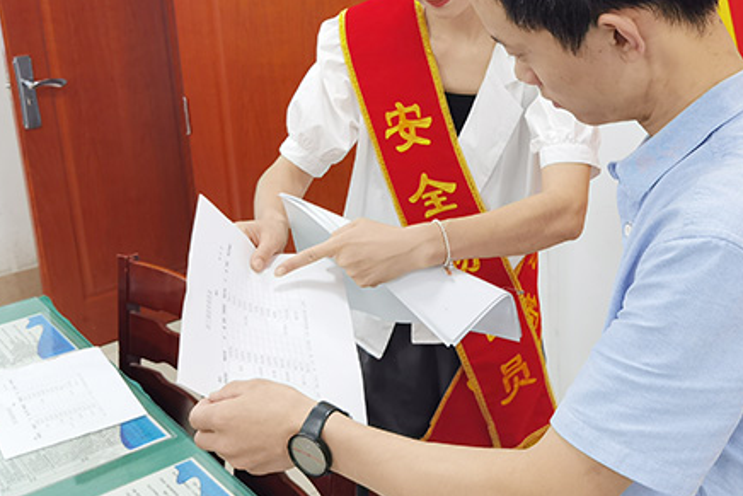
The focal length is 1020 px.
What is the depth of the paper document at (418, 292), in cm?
117.0
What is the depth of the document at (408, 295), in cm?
117.0
